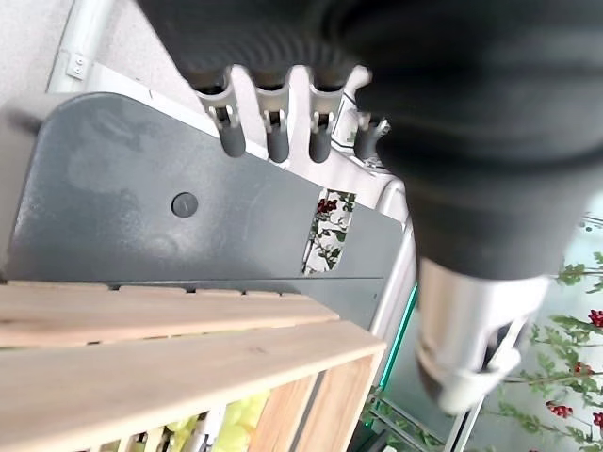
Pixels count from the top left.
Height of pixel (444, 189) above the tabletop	23 cm.
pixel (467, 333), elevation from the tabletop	24 cm.
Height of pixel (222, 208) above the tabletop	0 cm.
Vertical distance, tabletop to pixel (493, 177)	24 cm.
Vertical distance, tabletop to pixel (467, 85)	23 cm.
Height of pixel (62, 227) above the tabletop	0 cm.
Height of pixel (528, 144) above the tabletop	24 cm.
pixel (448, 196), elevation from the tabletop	23 cm.
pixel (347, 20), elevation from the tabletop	21 cm.
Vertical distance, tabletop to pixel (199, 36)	17 cm.
